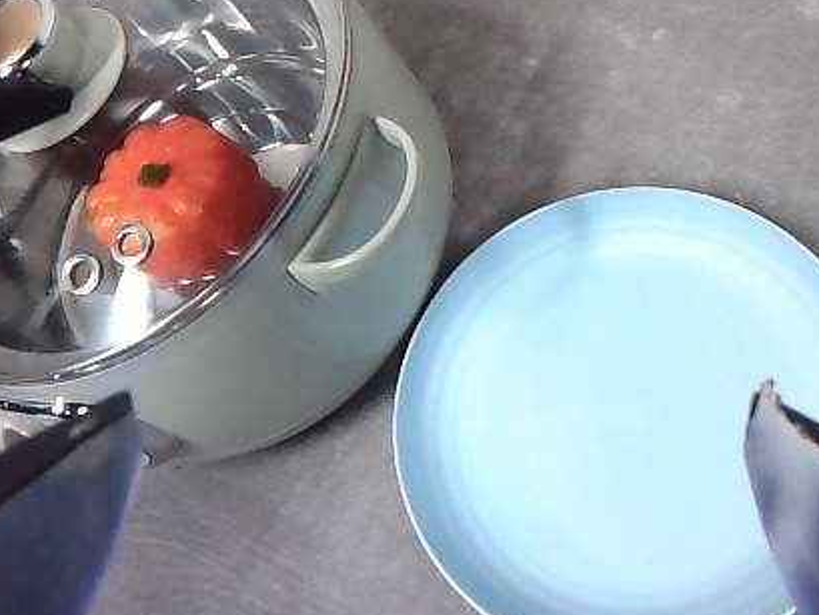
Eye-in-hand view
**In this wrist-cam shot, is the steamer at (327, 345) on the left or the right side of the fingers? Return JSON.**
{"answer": "left"}

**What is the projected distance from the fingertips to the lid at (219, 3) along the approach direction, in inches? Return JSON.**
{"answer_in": 13.9}

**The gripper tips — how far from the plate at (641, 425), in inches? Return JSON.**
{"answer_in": 10.6}

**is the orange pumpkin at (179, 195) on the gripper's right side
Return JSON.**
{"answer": false}

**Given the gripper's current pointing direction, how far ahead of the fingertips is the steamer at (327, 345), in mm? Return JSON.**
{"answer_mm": 223}

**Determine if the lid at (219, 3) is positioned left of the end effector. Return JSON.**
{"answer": true}

